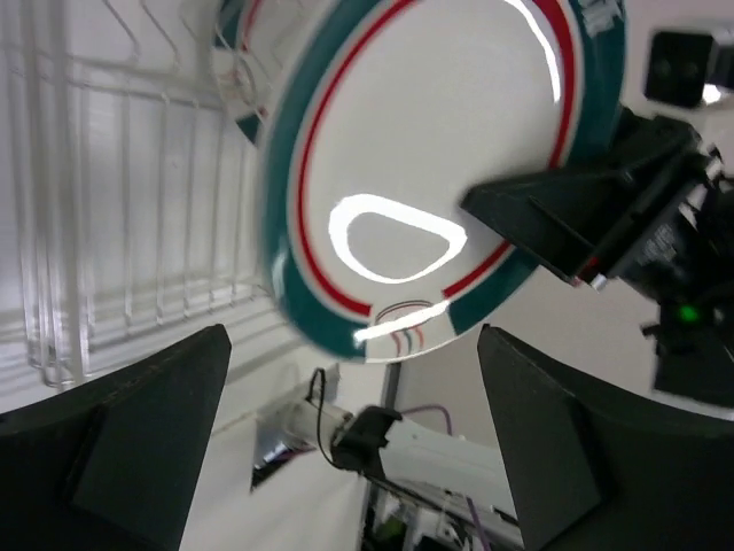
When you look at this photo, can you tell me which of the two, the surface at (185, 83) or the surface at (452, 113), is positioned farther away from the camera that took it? the surface at (185, 83)
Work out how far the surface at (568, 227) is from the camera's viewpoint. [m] 0.241 metres
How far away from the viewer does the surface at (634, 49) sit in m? 0.789 metres
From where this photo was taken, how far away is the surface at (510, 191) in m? 0.224 metres
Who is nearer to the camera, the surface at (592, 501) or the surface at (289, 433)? the surface at (592, 501)
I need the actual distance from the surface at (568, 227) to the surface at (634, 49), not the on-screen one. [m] 0.756 metres
